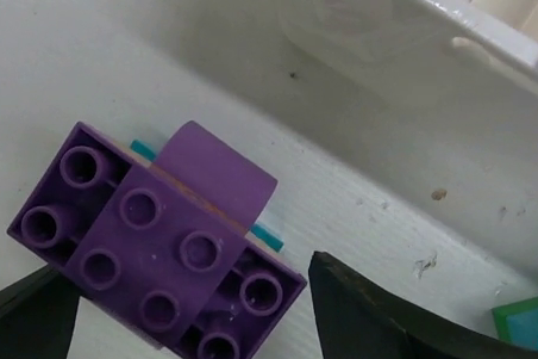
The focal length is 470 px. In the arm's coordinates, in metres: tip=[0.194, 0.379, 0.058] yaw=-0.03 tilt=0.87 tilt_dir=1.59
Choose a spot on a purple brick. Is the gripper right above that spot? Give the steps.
Purple brick: pixel (162, 259)
Where the gripper would land: (194, 264)
Error right in the image ≈ -0.002 m
Error up in the image ≈ 0.007 m
Image right, in the arm's axes = (cos(yaw), sin(yaw)) = (cos(-0.03), sin(-0.03)) = (1.000, -0.030)
Image up, in the arm's axes = (-sin(yaw), cos(yaw)) = (0.030, 1.000)
Move = error right × image right + error up × image up = -0.002 × (1.000, -0.030) + 0.007 × (0.030, 1.000) = (-0.002, 0.007) m
New position = tip + move = (0.194, 0.379) + (-0.002, 0.007) = (0.192, 0.386) m
Length of the move = √((-0.002)² + 0.007²) = 0.007 m
Lined up (within 0.02 m)? 0.007 < 0.02, so yes
